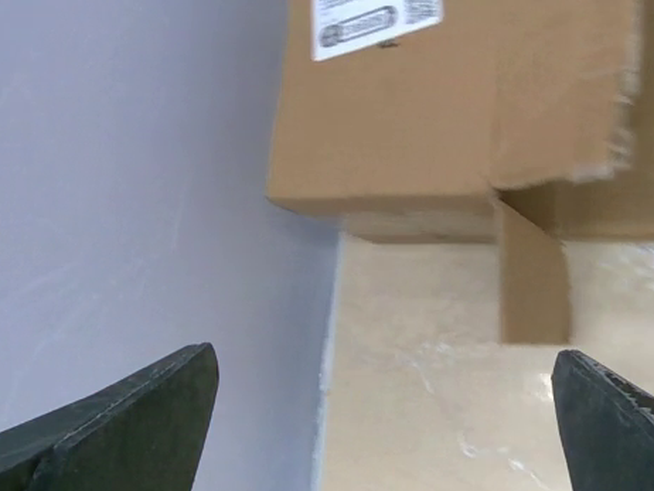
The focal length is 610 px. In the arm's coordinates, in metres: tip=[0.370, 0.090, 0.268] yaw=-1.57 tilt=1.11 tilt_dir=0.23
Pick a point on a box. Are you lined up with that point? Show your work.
Box: pixel (474, 130)
Where the gripper would land if lowered straight down: (571, 382)
Offset right in the picture: about -0.014 m
Offset up in the picture: about 0.111 m
Picture right, in the arm's axes = (cos(yaw), sin(yaw)) = (cos(-1.57), sin(-1.57)) = (0.001, -1.000)
Picture up, in the arm's axes = (-sin(yaw), cos(yaw)) = (1.000, 0.001)
Move = offset right * picture right + offset up * picture up = -0.014 * (0.001, -1.000) + 0.111 * (1.000, 0.001) = (0.111, 0.014) m
Goal = tip + move = (0.370, 0.090) + (0.111, 0.014) = (0.481, 0.104) m
Distance to move = sqrt(0.111^2 + 0.014^2) = 0.112 m
Lined up (within 0.02 m)? 0.112 >= 0.02, so no
